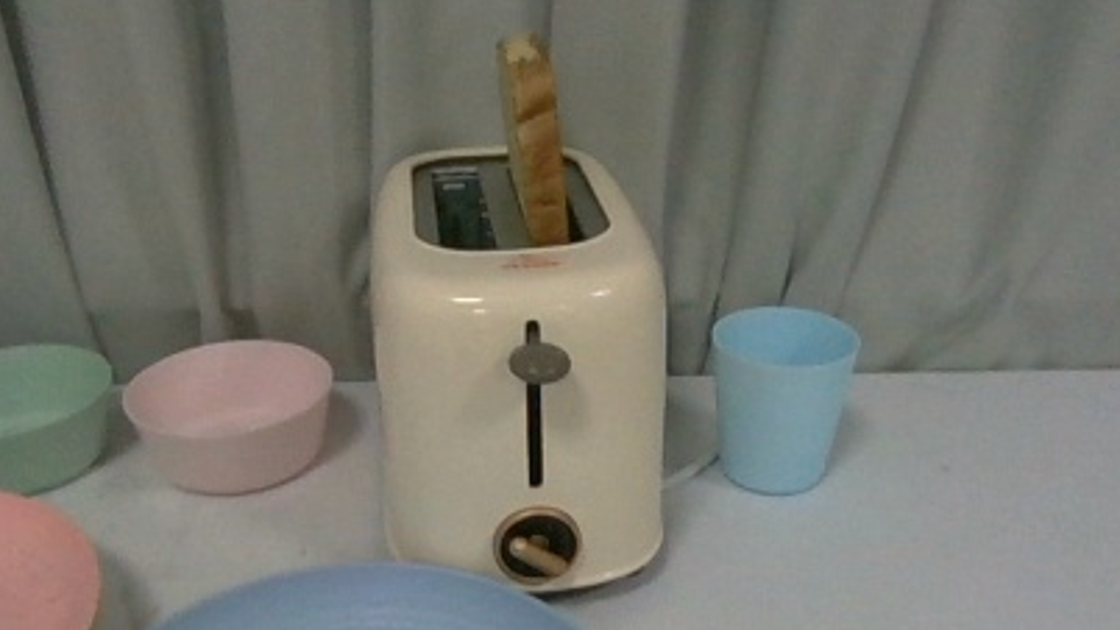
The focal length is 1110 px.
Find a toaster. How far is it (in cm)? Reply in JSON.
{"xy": [519, 349], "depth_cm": 44.4}
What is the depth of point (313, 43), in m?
0.584
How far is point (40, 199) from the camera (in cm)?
64.8
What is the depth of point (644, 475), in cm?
50.3
